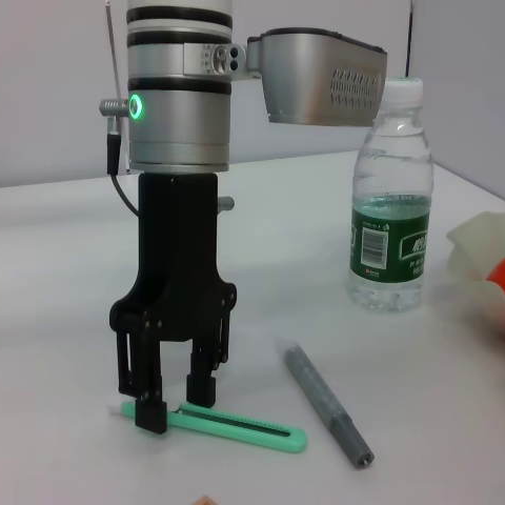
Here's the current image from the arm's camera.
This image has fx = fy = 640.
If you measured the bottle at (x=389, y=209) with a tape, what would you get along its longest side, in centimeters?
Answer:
I'd put the bottle at (x=389, y=209) at 18.1 centimeters.
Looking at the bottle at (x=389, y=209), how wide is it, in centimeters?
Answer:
Roughly 5.9 centimeters.
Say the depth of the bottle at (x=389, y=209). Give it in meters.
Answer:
I'd say 0.481 meters.
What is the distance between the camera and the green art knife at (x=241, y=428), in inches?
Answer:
Around 15.1 inches.
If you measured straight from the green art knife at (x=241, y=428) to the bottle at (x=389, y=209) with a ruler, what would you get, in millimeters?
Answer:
Best guess: 202 millimeters.
